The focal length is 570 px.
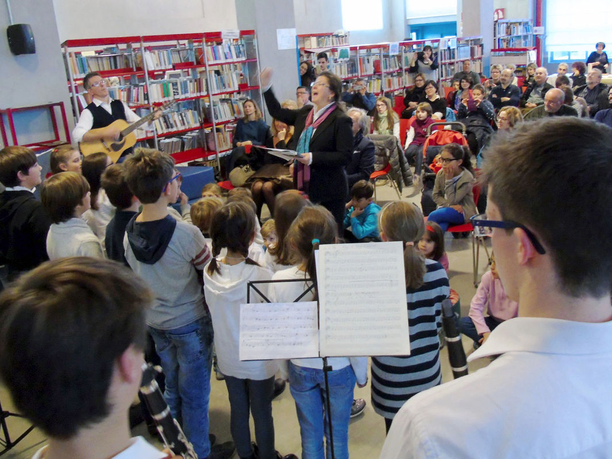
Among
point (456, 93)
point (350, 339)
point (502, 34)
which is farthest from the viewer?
point (502, 34)

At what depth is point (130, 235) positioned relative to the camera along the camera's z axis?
2436 millimetres

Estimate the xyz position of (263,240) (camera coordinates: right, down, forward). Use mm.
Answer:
(-258, 65, 3456)

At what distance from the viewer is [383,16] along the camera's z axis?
665 inches

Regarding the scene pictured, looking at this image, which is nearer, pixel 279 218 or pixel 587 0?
pixel 279 218

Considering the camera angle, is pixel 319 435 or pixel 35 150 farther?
pixel 35 150

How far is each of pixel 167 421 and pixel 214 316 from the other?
1080 mm

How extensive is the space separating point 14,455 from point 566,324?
9.65 feet

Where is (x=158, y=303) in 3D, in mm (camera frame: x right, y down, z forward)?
(-637, 322, 2488)

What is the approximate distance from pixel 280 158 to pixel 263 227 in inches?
109

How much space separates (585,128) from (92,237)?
8.03 feet

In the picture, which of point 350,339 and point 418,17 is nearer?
point 350,339

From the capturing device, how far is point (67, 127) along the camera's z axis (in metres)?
5.85

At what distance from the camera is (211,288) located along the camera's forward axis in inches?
90.5

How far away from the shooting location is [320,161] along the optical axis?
12.6 feet

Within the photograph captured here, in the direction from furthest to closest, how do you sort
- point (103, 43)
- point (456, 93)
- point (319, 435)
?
point (456, 93) > point (103, 43) > point (319, 435)

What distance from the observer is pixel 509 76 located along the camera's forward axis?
902 cm

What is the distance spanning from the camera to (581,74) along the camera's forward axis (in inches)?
419

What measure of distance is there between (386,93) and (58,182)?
9.94m

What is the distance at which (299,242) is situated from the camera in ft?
7.26

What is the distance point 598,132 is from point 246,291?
5.41 feet

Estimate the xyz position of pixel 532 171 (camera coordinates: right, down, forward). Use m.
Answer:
(0.33, -0.08, 0.81)

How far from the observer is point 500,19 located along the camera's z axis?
47.9 feet
